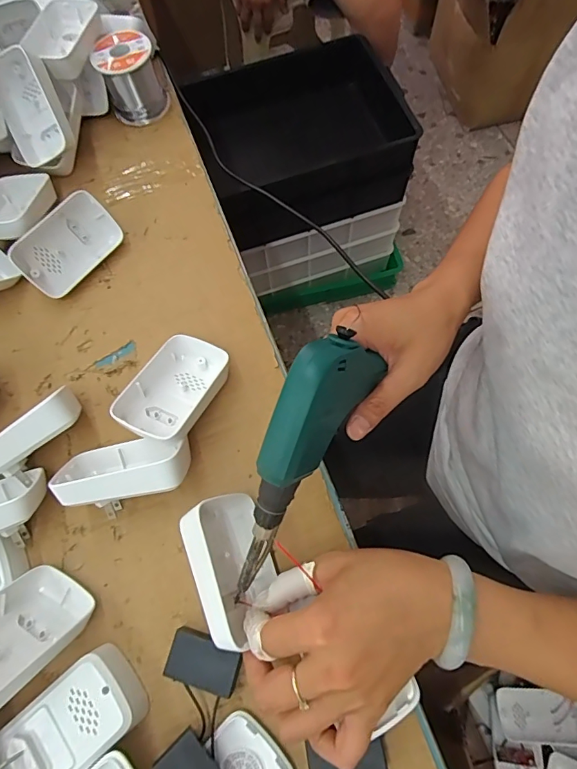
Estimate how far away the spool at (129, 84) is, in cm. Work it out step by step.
Endpoints: (111, 31), (155, 122)
Real size ≈ 11.0 cm
Apparent size = √((155 − 111)² + (122 − 31)²) = 101 px
Focal length ≈ 450 px
Distance from the camera = focal length × real size ÷ apparent size = 450 × 11.0 ÷ 101 = 49.0 cm
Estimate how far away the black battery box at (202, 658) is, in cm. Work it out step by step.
Endpoints: (169, 650), (238, 674)
Real size ≈ 5.0 cm
Apparent size = √((238 − 169)² + (674 − 650)²) = 73 px
Distance from the camera = focal length × real size ÷ apparent size = 450 × 5.0 ÷ 73 = 30.8 cm
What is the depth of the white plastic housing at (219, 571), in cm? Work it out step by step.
Endpoints: (202, 501), (246, 650)
Real size ≈ 10.9 cm
Apparent size = √((246 − 202)² + (650 − 501)²) = 155 px
Distance from the camera = focal length × real size ÷ apparent size = 450 × 10.9 ÷ 155 = 31.6 cm
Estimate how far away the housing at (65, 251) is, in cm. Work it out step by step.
Endpoints: (27, 281), (107, 211)
Real size ≈ 10.0 cm
Apparent size = √((107 − 27)² + (281 − 211)²) = 106 px
Distance from the camera = focal length × real size ÷ apparent size = 450 × 10.0 ÷ 106 = 42.5 cm
